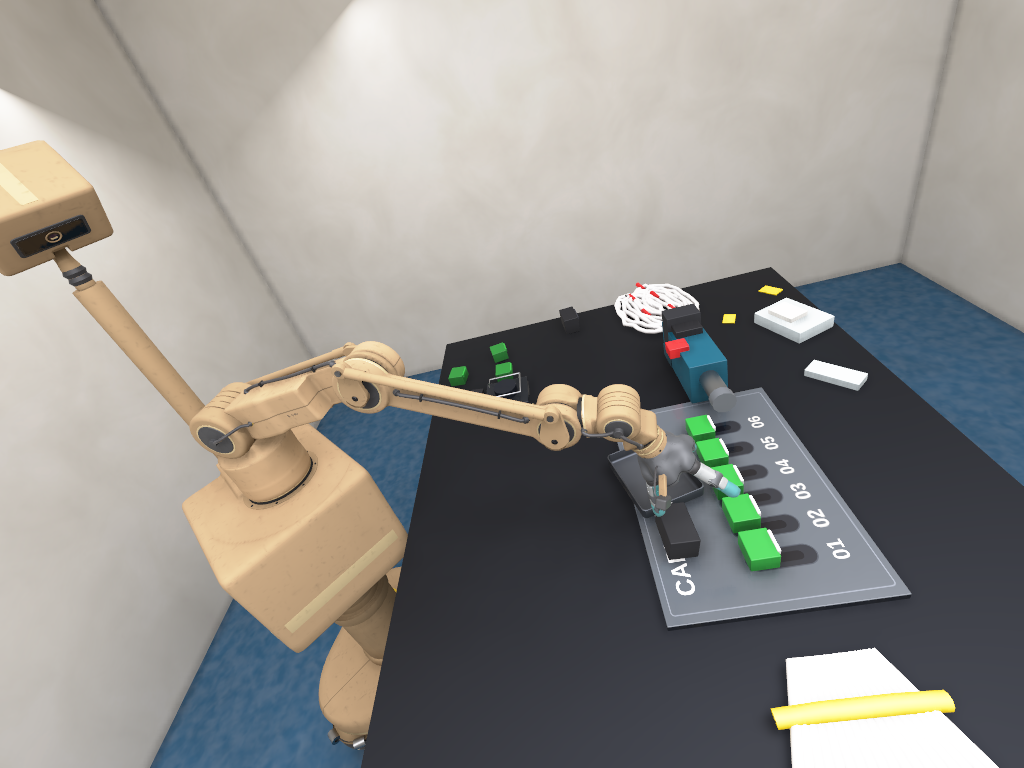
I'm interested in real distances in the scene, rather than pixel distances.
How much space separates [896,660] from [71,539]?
2.131 m

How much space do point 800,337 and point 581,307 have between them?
169.5 centimetres

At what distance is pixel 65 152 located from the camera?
1.775m

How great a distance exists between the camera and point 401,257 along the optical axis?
2.724m

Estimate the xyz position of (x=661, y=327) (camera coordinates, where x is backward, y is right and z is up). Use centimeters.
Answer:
(-151.2, 47.4, 17.9)

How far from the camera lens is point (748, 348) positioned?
1.348m

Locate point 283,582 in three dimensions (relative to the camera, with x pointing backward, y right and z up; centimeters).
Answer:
(-95.5, -45.7, -39.7)

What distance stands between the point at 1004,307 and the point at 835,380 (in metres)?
1.812

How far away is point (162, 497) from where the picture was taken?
185.8 cm

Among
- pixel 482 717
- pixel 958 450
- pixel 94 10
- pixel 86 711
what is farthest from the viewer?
pixel 94 10

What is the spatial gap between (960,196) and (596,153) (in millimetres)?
1733

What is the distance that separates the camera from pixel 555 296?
287.2 cm

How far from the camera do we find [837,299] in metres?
2.640

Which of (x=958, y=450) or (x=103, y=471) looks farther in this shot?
(x=103, y=471)

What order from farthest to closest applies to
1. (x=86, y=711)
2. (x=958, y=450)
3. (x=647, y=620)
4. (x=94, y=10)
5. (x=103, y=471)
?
(x=94, y=10) → (x=103, y=471) → (x=86, y=711) → (x=958, y=450) → (x=647, y=620)

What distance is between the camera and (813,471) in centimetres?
96.7

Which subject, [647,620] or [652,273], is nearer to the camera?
[647,620]

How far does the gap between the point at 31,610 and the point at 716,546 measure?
1870mm

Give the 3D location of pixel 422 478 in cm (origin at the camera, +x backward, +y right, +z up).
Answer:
(-127.5, -23.9, -25.3)

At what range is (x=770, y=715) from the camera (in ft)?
2.253

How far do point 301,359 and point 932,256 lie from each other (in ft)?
11.842

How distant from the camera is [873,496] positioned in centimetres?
90.6

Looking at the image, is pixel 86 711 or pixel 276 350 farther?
pixel 276 350
